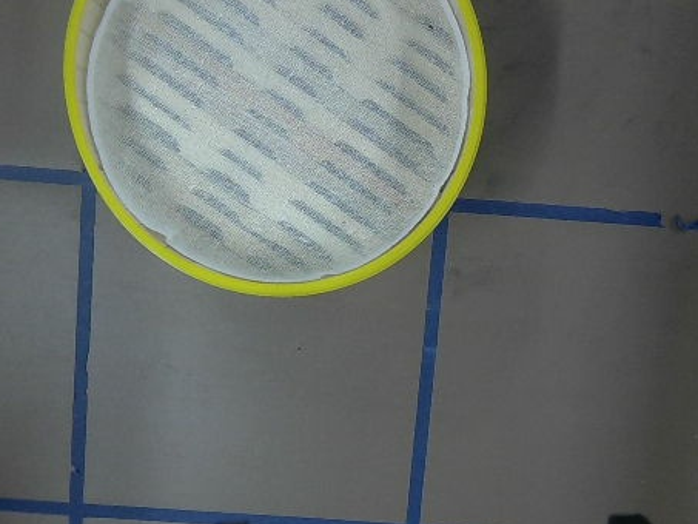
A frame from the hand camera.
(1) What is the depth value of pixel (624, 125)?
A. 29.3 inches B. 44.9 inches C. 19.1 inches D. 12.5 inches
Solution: C
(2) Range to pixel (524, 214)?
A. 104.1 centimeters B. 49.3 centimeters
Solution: B
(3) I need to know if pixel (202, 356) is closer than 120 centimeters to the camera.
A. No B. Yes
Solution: B
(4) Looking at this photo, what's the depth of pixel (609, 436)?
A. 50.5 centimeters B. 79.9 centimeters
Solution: A
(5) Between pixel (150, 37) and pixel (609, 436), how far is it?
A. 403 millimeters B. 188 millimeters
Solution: A
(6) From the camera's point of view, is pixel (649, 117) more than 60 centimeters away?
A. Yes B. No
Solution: B
